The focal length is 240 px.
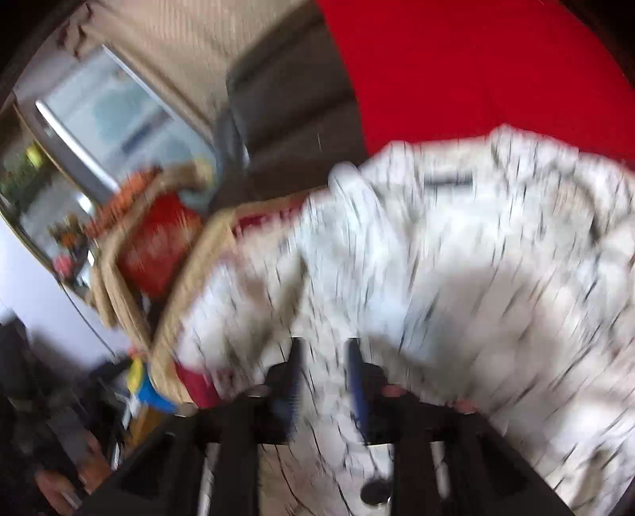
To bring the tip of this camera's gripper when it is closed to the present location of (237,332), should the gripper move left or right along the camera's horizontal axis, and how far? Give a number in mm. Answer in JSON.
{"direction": "left", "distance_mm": 77}

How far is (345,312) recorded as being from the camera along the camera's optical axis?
0.221 meters

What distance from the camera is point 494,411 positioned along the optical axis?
0.110 m

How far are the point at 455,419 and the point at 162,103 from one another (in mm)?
1361

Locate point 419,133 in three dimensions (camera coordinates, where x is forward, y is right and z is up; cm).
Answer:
(31.6, 15.4, 23.0)

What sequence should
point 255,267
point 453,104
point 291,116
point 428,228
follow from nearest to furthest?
point 428,228 → point 453,104 → point 255,267 → point 291,116

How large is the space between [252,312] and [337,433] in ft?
0.432

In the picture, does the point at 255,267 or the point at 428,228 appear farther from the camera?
the point at 255,267

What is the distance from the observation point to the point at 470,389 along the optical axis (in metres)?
0.131

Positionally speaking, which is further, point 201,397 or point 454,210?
point 201,397

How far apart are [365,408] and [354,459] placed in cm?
10.9

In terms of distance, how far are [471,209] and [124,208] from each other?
0.726 meters

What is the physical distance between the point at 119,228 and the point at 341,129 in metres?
0.595

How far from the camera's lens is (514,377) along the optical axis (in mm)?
114

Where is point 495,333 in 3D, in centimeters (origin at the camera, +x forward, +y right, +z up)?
(14.0, 12.4, -3.9)

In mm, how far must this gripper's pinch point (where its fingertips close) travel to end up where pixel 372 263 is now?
119

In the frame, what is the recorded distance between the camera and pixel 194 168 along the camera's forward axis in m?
0.731

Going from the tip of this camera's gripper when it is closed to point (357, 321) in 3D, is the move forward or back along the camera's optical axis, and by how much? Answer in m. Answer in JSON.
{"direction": "forward", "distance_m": 0.081}

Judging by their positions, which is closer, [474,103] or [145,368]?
[474,103]

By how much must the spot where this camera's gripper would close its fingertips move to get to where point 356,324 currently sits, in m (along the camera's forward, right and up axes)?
(0.080, 0.029, -0.003)

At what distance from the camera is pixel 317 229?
0.294m

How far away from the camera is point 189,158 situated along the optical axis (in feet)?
3.010

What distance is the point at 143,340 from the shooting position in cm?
53.6

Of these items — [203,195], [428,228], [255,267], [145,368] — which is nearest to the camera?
[428,228]

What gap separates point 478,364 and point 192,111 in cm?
132.0

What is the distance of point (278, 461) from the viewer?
17.0cm

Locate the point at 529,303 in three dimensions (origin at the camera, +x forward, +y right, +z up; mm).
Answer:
(133, 155, -18)
